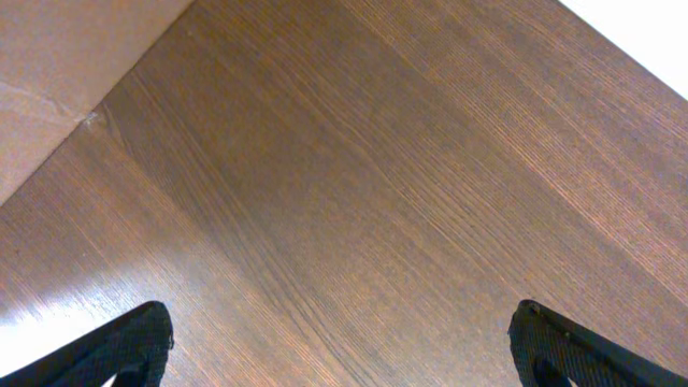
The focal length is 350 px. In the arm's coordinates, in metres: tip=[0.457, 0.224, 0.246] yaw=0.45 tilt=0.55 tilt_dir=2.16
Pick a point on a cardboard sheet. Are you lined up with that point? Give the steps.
Cardboard sheet: at (54, 75)
Spot straight below the gripper: (366, 251)
Gap right in the picture ≈ -0.303 m
Gap up in the picture ≈ 0.169 m
Picture right, in the arm's axes = (cos(yaw), sin(yaw)) = (cos(0.45), sin(0.45)) = (0.900, 0.435)
Picture up, in the arm's axes = (-sin(yaw), cos(yaw)) = (-0.435, 0.900)
Move = gap right × picture right + gap up × picture up = -0.303 × (0.900, 0.435) + 0.169 × (-0.435, 0.900) = (-0.346, 0.020) m
Target = tip + move = (0.457, 0.224) + (-0.346, 0.020) = (0.111, 0.244) m
Length of the move = √((-0.346)² + 0.020²) = 0.347 m
Lined up (within 0.02 m)? 0.347 ≥ 0.02, so no
